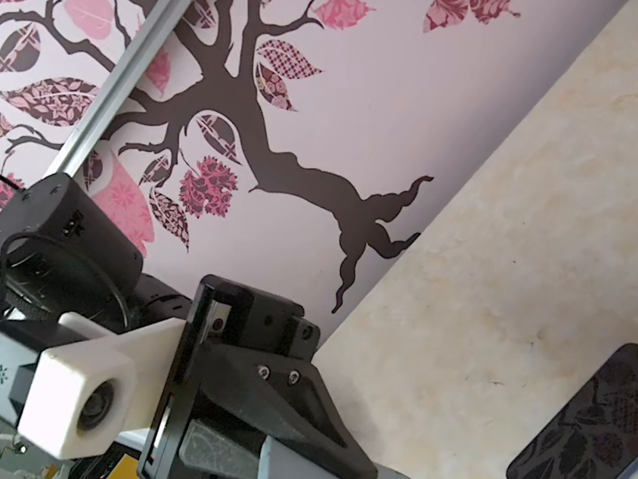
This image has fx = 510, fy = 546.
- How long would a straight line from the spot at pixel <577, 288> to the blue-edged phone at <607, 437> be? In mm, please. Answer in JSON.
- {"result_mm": 152}
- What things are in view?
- Robot parts, dark patterned phone-like object, tree-patterned wall, metal rail
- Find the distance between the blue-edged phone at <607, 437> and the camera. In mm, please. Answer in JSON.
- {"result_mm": 382}
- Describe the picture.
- Black and white robot parts sit over a cream marbled surface, with a dark patterned object at the lower right and a pink wall decorated with a dark tree behind.
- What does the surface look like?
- Cream, marble-patterned surface
